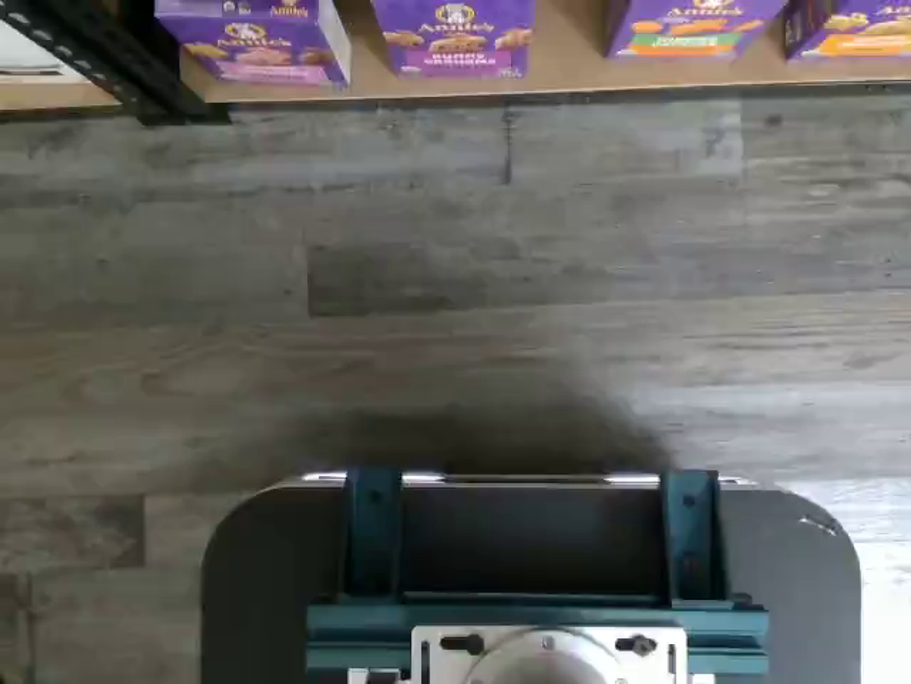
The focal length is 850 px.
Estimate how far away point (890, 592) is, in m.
0.97
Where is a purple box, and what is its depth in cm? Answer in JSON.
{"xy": [255, 40], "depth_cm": 77.5}
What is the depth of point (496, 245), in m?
0.99
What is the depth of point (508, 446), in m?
0.98
